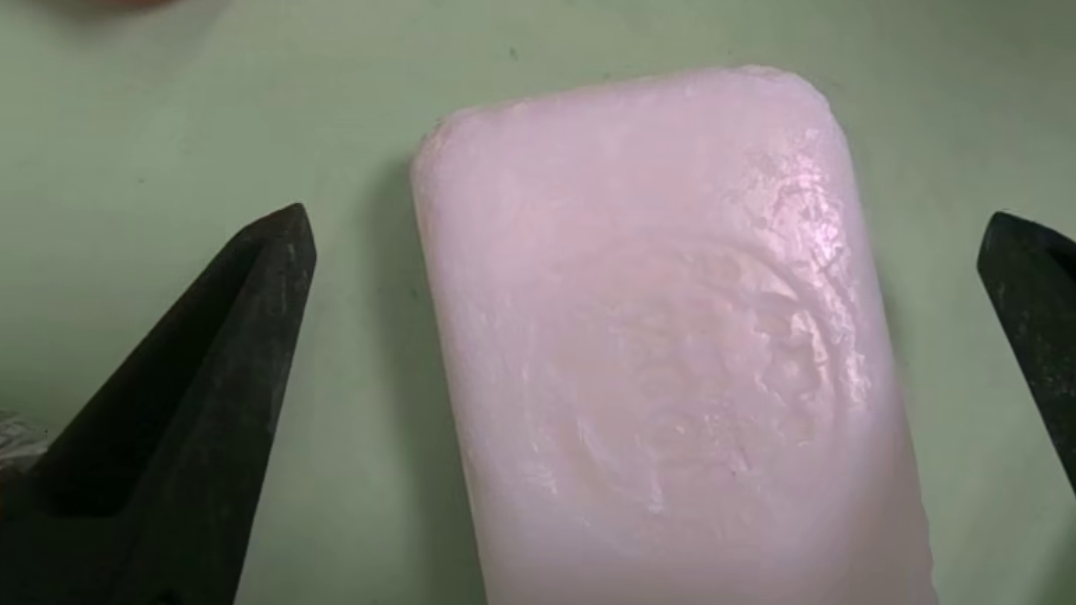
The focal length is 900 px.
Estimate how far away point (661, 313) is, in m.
0.114
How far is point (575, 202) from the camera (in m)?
0.115
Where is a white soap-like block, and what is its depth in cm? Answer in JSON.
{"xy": [677, 402], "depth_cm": 11.3}
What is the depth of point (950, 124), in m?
0.147
